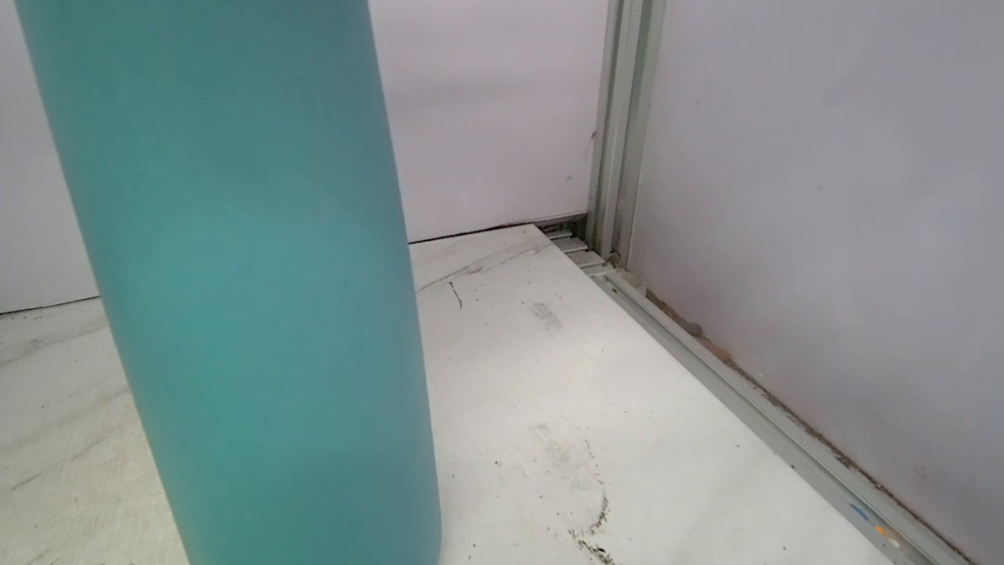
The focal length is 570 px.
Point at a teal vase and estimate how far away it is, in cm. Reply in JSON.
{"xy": [236, 296], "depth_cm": 12.8}
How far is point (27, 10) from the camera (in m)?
0.11
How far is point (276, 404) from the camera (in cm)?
14.4
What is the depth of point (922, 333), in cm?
28.8
